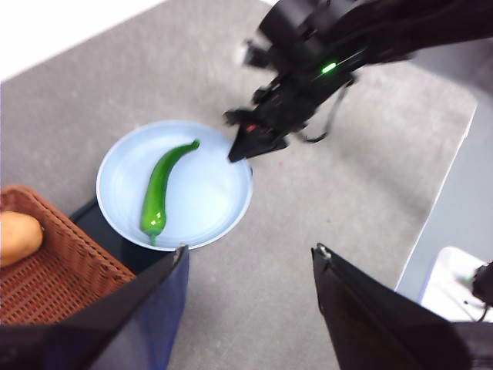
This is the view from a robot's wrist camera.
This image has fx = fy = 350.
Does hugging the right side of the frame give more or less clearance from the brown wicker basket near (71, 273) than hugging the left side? more
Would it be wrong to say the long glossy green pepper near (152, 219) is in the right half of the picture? yes
